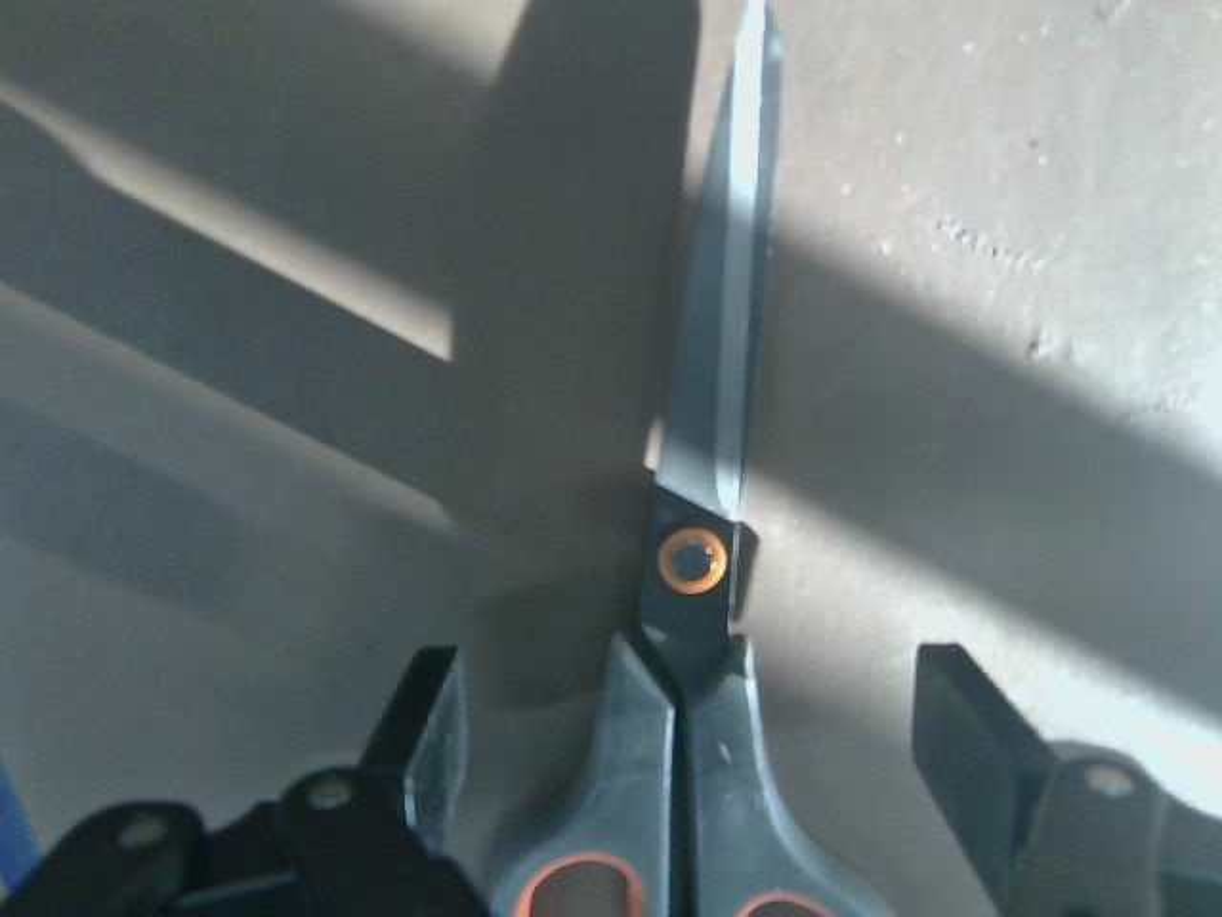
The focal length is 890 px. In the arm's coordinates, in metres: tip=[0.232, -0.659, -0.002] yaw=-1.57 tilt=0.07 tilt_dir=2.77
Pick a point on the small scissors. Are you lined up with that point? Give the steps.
Small scissors: at (676, 807)
Going straight down, the gripper lands at: (690, 672)
Offset right in the image ≈ -0.002 m
Offset up in the image ≈ -0.016 m
Image right, in the arm's axes = (cos(yaw), sin(yaw)) = (cos(-1.57), sin(-1.57)) = (0.001, -1.000)
Image up, in the arm's axes = (-sin(yaw), cos(yaw)) = (1.000, 0.001)
Move = offset right × image right + offset up × image up = -0.002 × (0.001, -1.000) + (-0.016) × (1.000, 0.001) = (-0.016, 0.002) m
Goal = tip + move = (0.232, -0.659) + (-0.016, 0.002) = (0.216, -0.657) m
Distance to move = √((-0.016)² + 0.002²) = 0.016 m
Lined up (within 0.02 m)? 0.016 < 0.02, so yes
